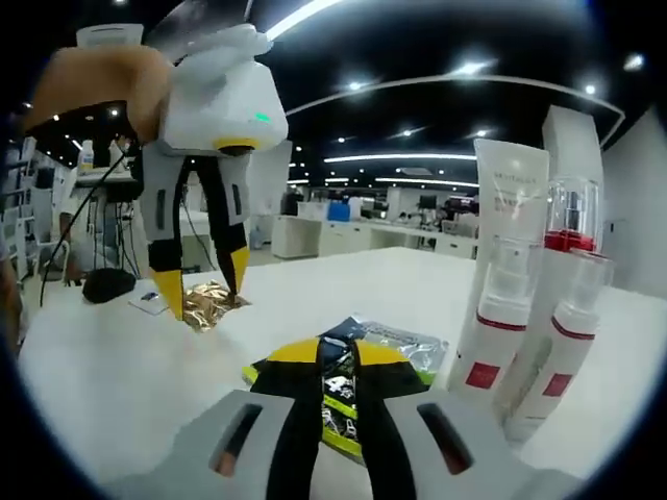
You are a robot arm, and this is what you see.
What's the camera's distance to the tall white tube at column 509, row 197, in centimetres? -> 10.5 cm.
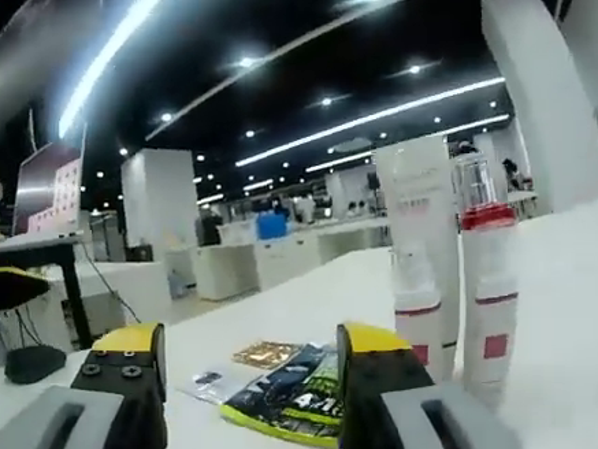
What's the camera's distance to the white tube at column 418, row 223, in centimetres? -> 19.3 cm.
